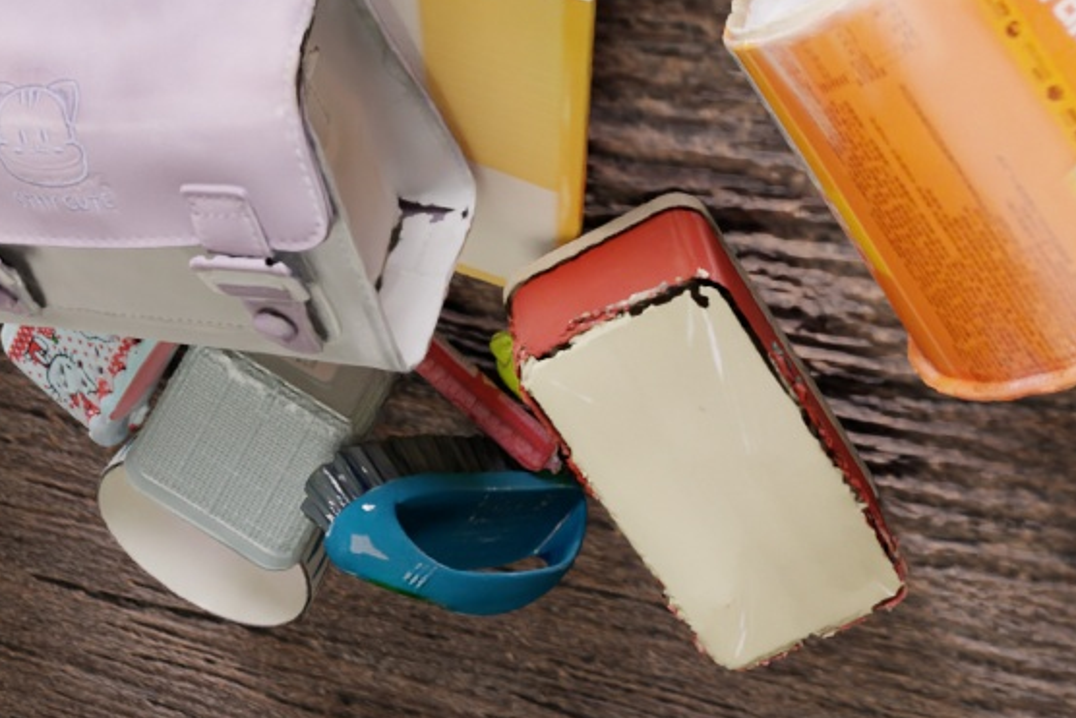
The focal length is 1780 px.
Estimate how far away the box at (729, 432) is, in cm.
64.9
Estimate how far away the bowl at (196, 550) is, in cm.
85.5
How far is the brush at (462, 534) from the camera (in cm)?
72.1
